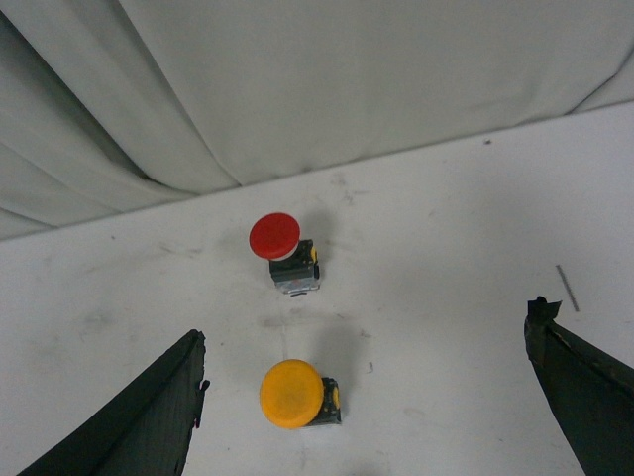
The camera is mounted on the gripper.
Operator: How much depth separates the point at (85, 424) from the point at (328, 250)? (Unit: millimetres) No need to be exact. Leave out the unit.
Robot: 286
Operator: Work out whether the point at (52, 208) or the point at (353, 450) is the more distant one.
Robot: point at (52, 208)
Operator: Which sits closer to the camera, the point at (296, 453) or the point at (281, 185), in this frame?
Robot: point at (296, 453)
Operator: Could you estimate how far the point at (34, 159) is from the camera? (Unit: millimetres) No need to be exact. Leave out the unit.
Robot: 319
Operator: For the log: distance between the point at (296, 453) and the point at (328, 250)? (Unit: millimetres) No need to be exact. Leave out the unit.
Robot: 164
